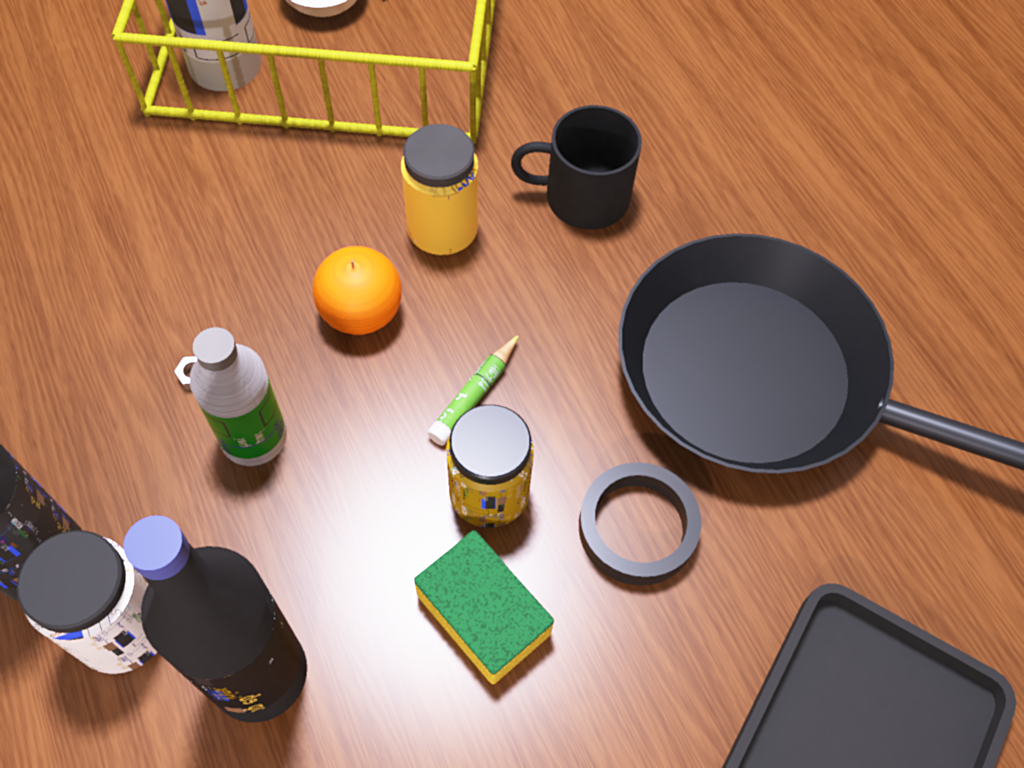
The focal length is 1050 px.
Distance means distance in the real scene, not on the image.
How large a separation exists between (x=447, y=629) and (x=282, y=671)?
0.142 meters

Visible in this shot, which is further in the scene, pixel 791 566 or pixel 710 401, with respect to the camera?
pixel 710 401

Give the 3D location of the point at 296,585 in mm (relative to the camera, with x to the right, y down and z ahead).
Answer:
(-174, 163, 852)

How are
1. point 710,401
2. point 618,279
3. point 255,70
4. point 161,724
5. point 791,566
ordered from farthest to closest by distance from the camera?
point 255,70
point 618,279
point 710,401
point 791,566
point 161,724

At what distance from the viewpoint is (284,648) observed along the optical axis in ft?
2.383

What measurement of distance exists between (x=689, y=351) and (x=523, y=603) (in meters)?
0.292

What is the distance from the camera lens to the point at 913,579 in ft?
2.852

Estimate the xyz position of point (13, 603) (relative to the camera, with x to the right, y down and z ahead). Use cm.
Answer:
(-39.7, 17.5, 83.8)

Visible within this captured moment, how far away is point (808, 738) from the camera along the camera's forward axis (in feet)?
2.639

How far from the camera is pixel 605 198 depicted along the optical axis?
3.230 feet

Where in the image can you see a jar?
(86,600)

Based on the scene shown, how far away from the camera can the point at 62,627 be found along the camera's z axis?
706 mm

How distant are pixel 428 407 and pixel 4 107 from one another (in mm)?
557

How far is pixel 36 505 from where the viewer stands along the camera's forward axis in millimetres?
759

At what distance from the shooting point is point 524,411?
3.055ft

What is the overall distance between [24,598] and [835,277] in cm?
71.4

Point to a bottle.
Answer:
(236,398)

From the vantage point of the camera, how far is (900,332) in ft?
3.218

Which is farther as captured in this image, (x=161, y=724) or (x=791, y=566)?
(x=791, y=566)
